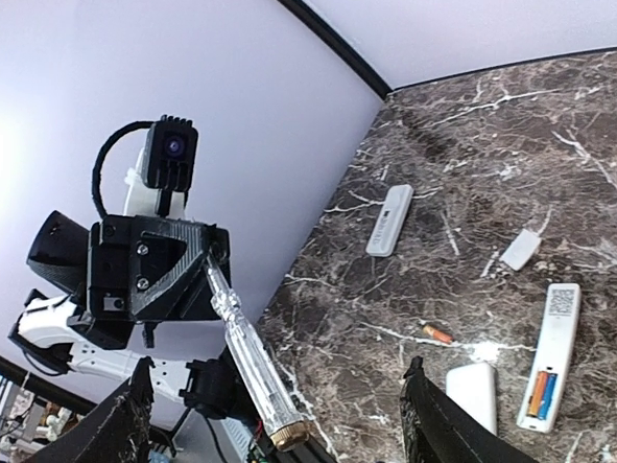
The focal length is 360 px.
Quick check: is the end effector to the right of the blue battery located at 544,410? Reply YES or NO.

NO

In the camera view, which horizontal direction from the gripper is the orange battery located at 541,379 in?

right

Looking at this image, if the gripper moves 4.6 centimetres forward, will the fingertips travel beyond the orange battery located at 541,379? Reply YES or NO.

NO

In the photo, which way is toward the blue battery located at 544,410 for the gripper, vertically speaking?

down

